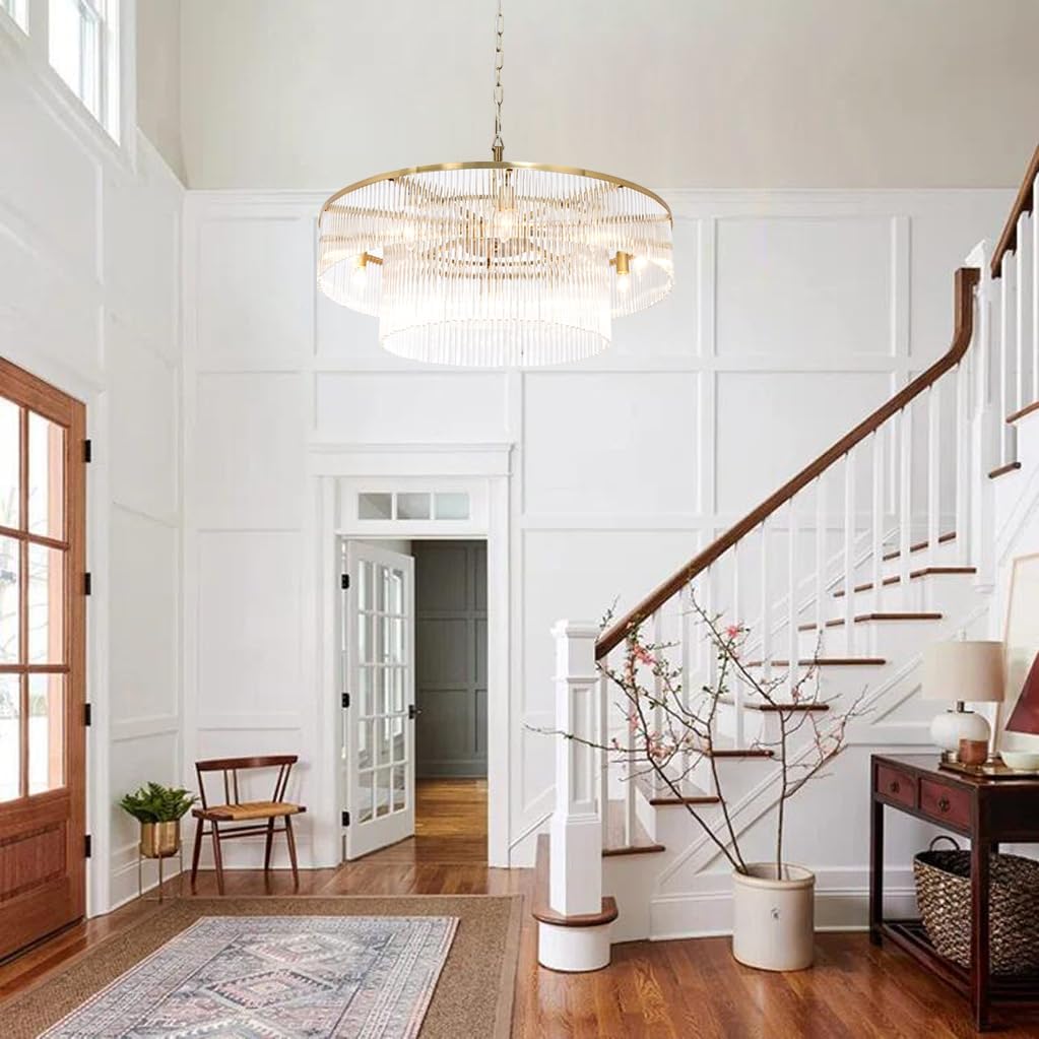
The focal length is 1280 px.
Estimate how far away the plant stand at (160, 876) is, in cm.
660.9
